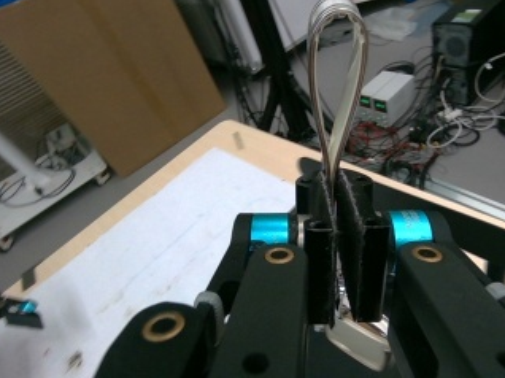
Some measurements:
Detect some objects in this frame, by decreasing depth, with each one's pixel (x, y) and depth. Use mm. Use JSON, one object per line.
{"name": "clear plastic bag", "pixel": [396, 24], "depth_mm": 2092}
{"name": "white power supply", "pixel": [385, 99], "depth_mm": 1425}

